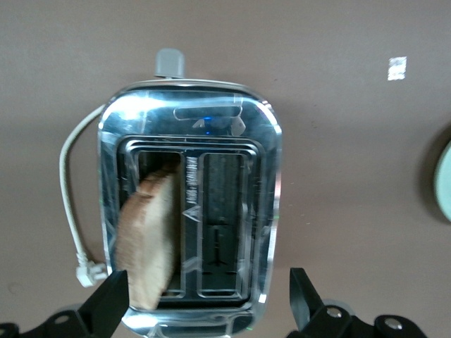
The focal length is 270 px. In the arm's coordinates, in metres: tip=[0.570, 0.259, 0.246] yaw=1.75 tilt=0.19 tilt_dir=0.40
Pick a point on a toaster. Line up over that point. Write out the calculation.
Toaster: pixel (189, 205)
Going straight down, the gripper lands at: (211, 213)
Gap right in the picture ≈ -0.018 m
Gap up in the picture ≈ 0.014 m
Picture right, in the arm's axes = (cos(yaw), sin(yaw)) = (cos(1.75), sin(1.75)) = (-0.178, 0.984)
Picture up, in the arm's axes = (-sin(yaw), cos(yaw)) = (-0.984, -0.178)
Move = gap right × picture right + gap up × picture up = -0.018 × (-0.178, 0.984) + 0.014 × (-0.984, -0.178) = (-0.011, -0.020) m
Target = tip + move = (0.570, 0.259) + (-0.011, -0.020) = (0.559, 0.239) m
Length of the move = √((-0.011)² + (-0.020)²) = 0.023 m
Lined up to begin with (within 0.02 m)? 0.023 ≥ 0.02, so no
